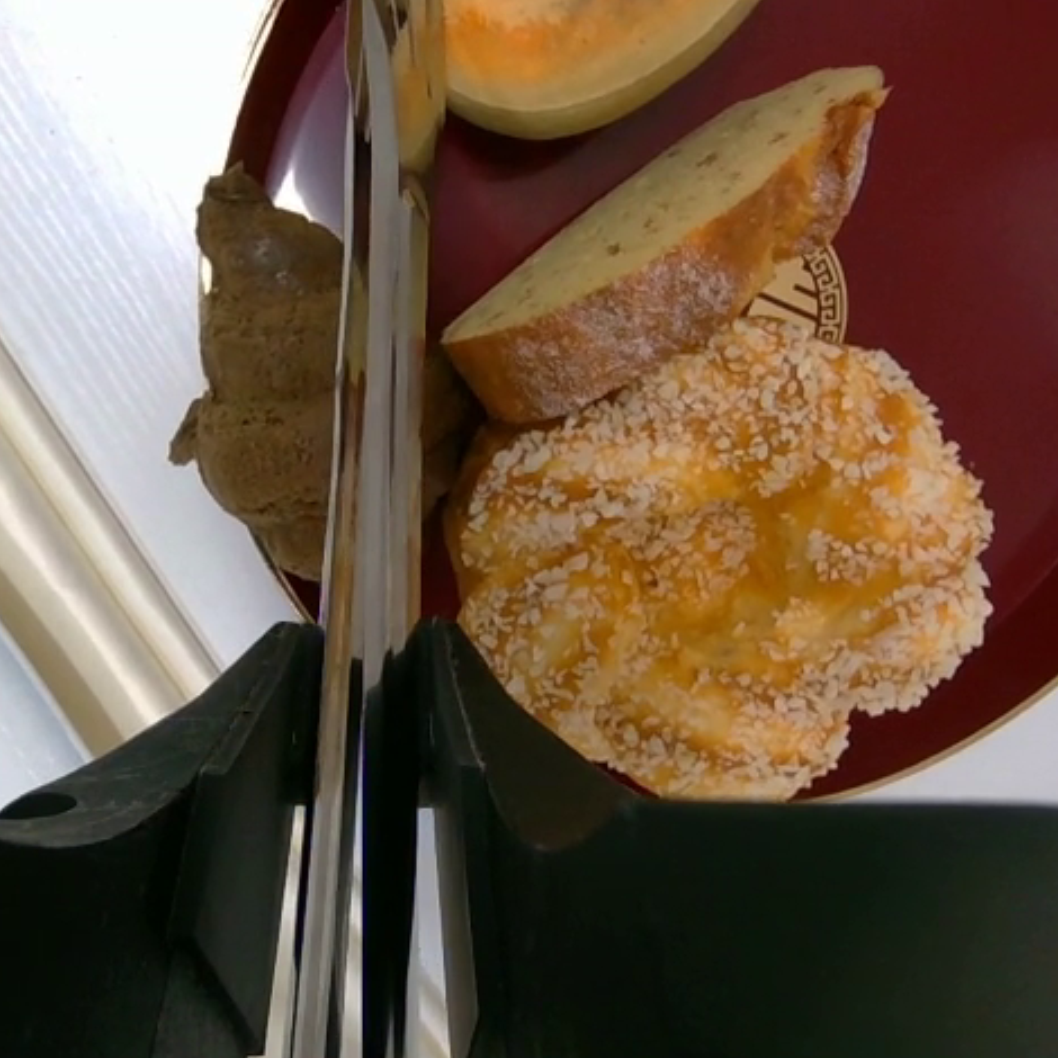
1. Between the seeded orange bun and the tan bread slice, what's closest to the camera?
the tan bread slice
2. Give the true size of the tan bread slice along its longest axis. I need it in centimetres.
about 10.1 cm
